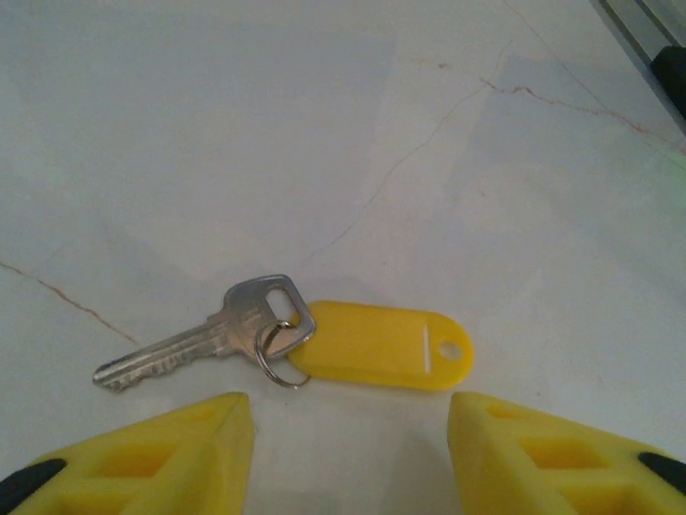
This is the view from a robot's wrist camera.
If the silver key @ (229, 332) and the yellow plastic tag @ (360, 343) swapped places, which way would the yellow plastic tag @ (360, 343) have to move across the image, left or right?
left
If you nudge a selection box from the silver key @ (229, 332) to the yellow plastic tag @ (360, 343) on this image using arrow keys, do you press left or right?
right
